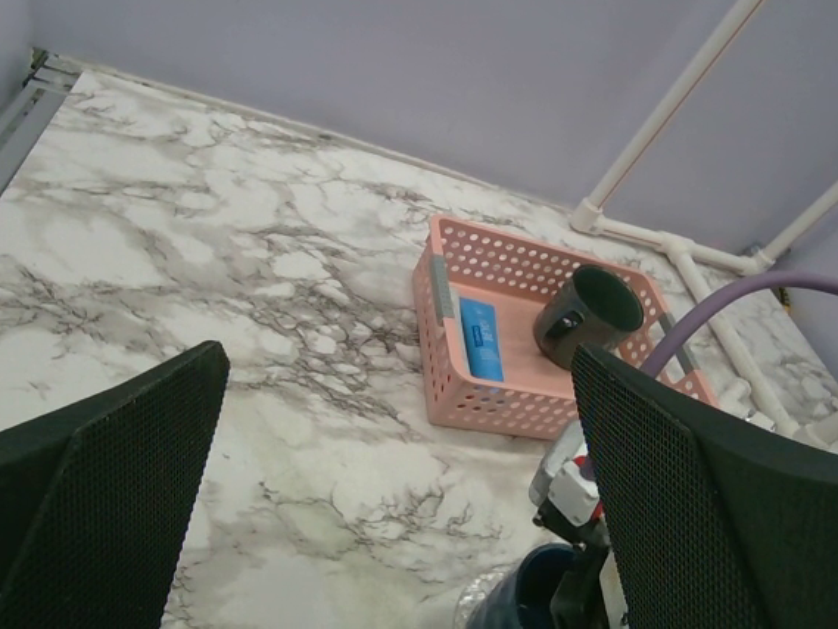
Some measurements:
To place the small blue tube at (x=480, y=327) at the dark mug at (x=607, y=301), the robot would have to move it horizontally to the right in the image.
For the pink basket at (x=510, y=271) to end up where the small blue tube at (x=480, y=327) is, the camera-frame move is 40 millimetres left, 59 millimetres down and 65 millimetres back.
